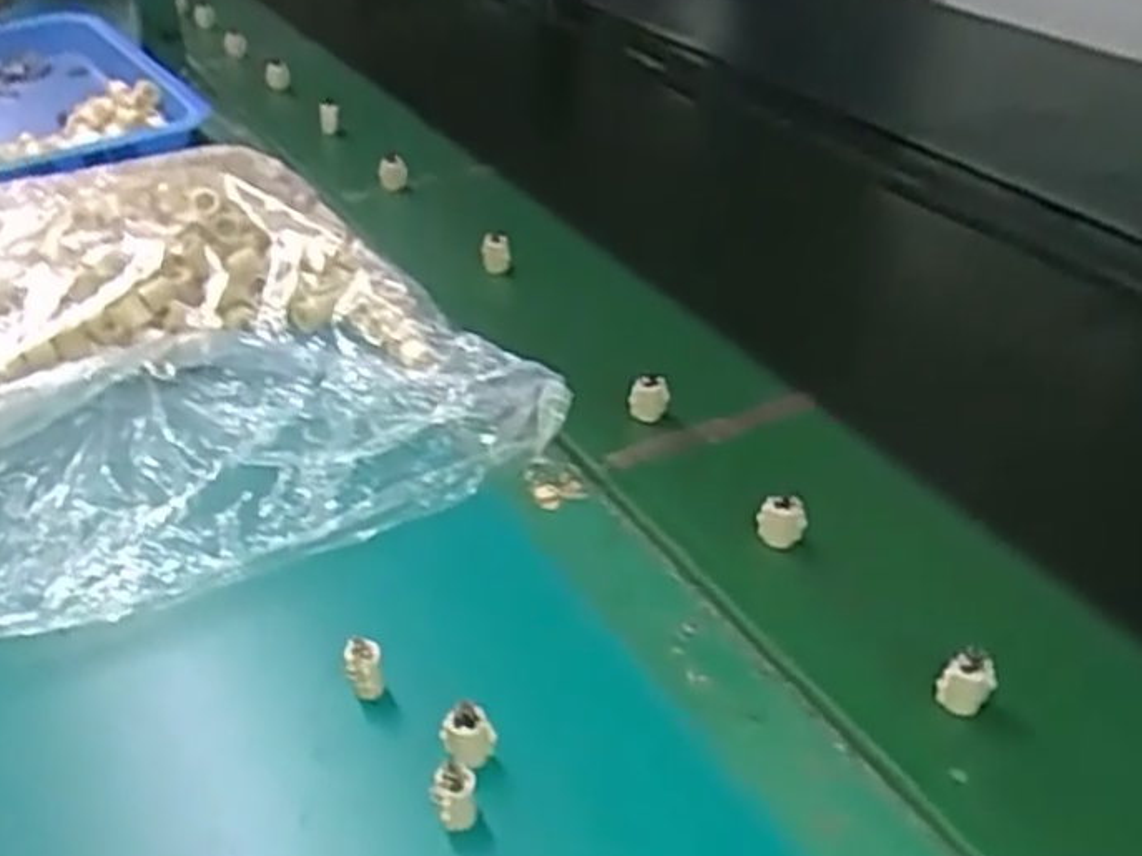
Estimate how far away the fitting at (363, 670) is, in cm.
48.5
